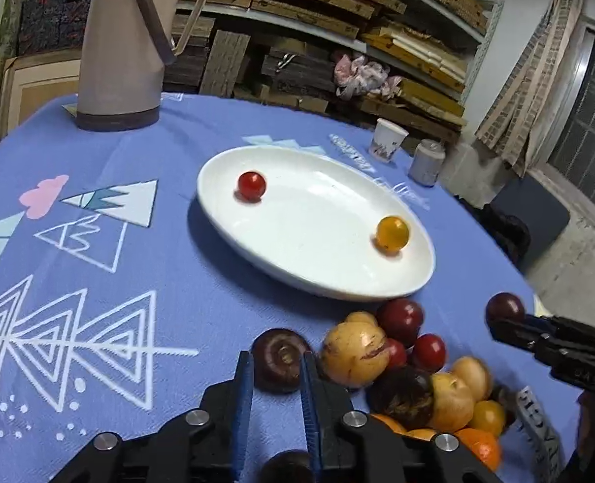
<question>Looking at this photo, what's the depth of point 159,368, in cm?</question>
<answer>Close to 15.6 cm.</answer>
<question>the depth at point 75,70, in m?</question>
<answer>Point 75,70 sits about 0.917 m away.</answer>
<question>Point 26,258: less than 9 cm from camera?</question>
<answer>No</answer>
